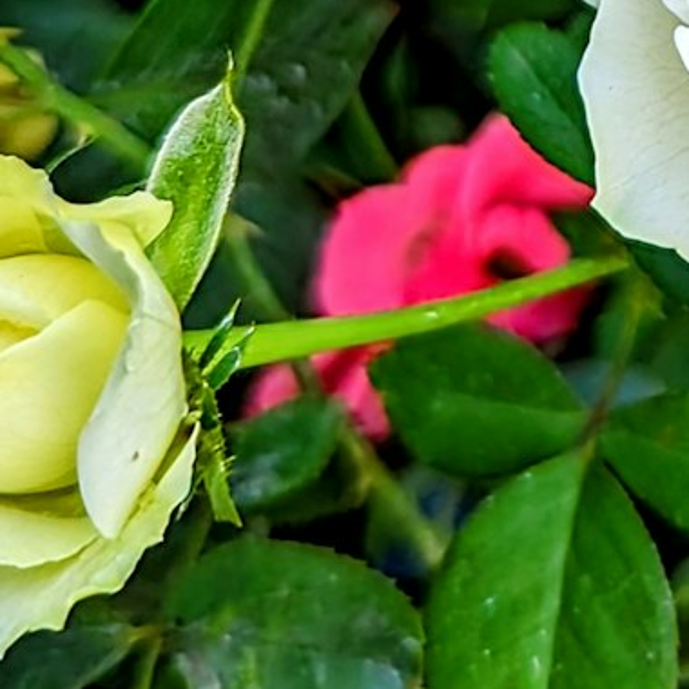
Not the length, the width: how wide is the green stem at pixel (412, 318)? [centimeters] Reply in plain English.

I'd say 0.3 cm.

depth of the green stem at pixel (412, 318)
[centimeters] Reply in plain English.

31.5 cm.

